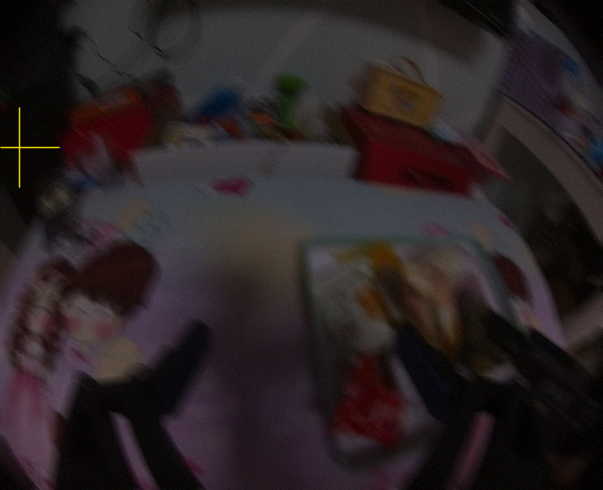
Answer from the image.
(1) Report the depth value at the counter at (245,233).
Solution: Around 273 millimeters.
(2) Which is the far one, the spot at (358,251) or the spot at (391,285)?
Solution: The spot at (358,251).
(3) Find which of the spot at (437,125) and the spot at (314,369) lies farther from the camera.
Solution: The spot at (437,125).
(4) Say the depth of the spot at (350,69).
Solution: Around 460 millimeters.
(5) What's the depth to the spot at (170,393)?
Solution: Around 63 millimeters.
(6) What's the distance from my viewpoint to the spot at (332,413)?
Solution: Around 167 millimeters.
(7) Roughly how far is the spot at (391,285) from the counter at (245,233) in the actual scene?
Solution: Around 175 millimeters.
